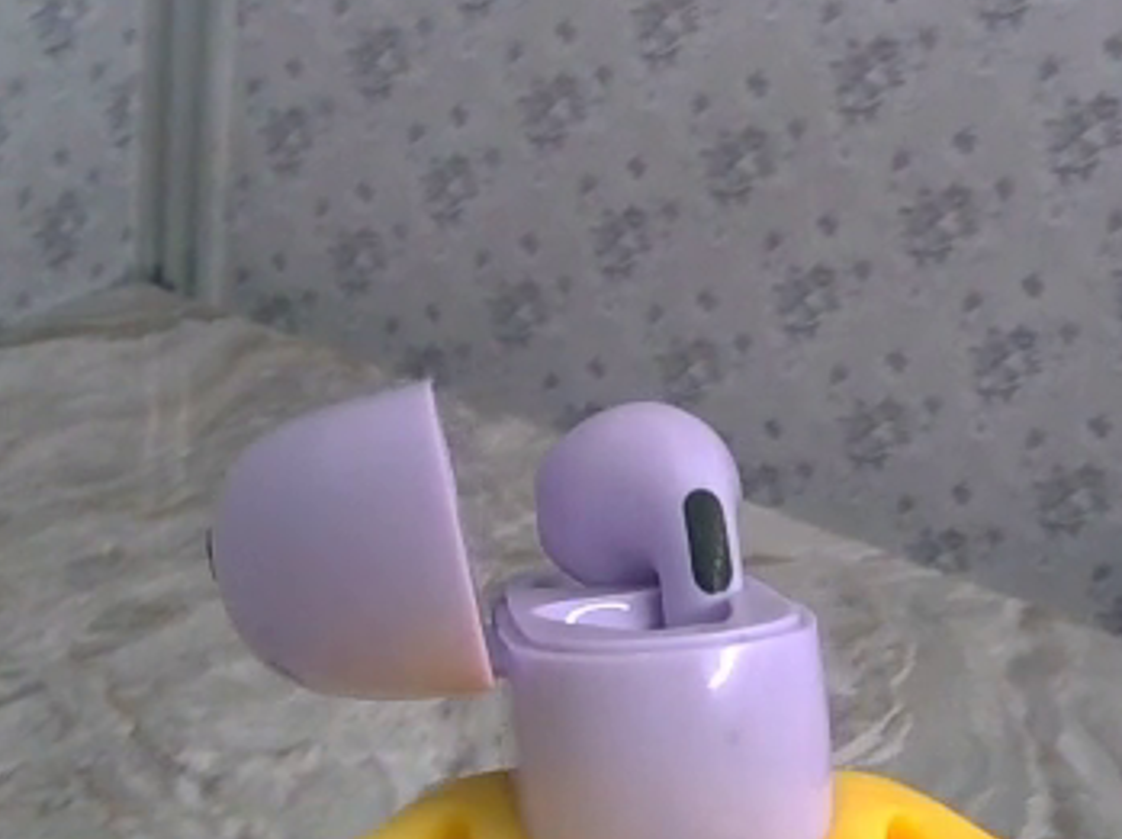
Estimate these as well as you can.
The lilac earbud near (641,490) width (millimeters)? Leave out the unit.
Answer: 14
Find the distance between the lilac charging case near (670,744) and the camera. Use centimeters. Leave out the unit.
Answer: 7.3
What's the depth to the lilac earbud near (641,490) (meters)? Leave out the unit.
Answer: 0.082
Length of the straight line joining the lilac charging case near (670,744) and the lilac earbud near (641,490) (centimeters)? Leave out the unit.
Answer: 1.7
